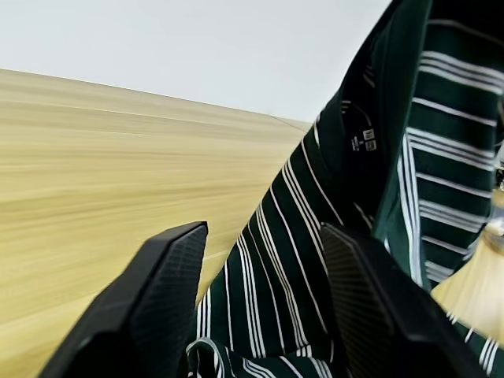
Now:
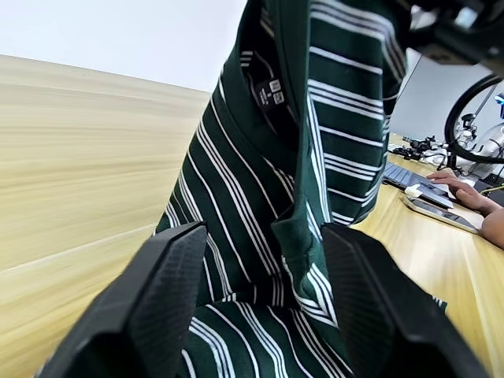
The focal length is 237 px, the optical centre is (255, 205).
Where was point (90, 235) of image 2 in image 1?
hidden
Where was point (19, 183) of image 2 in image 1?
[106, 205]
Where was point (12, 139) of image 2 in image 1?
[100, 162]
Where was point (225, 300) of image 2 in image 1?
[300, 354]
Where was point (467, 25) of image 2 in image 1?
out of view
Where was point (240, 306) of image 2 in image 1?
[316, 364]
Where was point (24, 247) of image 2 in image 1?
[109, 271]
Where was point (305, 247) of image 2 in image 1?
hidden
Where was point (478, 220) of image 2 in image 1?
out of view
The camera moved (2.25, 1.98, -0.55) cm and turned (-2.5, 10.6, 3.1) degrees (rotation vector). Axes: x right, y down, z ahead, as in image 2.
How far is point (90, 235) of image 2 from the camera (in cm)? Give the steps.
Same point in image 1: hidden, so can't triangulate
Depth by eye: about 19.5 cm
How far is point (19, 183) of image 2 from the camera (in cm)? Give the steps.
Same point in image 1: (106, 205)
Lens distortion: small
Corrected for the turn = (106, 205) rotated by (2.5, -10.6, -3.1) degrees = (36, 204)
Parallax in y = 204 - 183 = 21 px
Pixels from centre = 204 - 205 = -1 px
Depth = (focal length * move down - pixels from centre * move ahead) / parallax = (237 * 1.98 - (-1) * (-0.55)) / 21 = (469.26 - 0.55) / 21 = 468.71 / 21 = 22.3 cm
